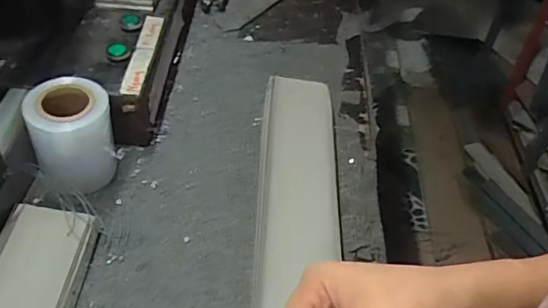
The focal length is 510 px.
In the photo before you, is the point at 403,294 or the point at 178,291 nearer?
the point at 403,294

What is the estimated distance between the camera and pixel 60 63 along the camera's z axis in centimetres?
59.1

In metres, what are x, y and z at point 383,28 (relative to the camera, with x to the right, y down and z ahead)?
(0.531, -0.608, 2.516)

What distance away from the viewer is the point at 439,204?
6.041 ft

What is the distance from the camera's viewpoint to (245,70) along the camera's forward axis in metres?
0.739

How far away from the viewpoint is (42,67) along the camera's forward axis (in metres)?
0.586

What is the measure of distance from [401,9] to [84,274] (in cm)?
246.1

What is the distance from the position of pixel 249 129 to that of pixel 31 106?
0.898ft

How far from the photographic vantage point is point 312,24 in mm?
879

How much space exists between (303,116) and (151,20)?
0.237m

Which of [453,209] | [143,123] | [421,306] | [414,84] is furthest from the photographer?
[414,84]

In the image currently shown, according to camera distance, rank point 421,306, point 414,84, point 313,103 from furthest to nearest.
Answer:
point 414,84 > point 313,103 > point 421,306

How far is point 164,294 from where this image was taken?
19.78 inches

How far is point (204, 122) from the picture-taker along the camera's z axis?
0.667m

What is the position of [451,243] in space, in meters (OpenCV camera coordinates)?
(0.586, 0.297, 1.722)

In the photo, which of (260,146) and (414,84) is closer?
(260,146)

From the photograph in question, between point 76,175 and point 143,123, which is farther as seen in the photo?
point 143,123

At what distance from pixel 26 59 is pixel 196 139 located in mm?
216

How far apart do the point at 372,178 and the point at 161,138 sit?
10.48 inches

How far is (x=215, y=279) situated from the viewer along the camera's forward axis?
0.517m

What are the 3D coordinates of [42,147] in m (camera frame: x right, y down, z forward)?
(-0.232, -0.007, 0.506)

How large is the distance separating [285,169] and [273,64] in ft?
0.659

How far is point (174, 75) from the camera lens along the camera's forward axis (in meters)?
0.712
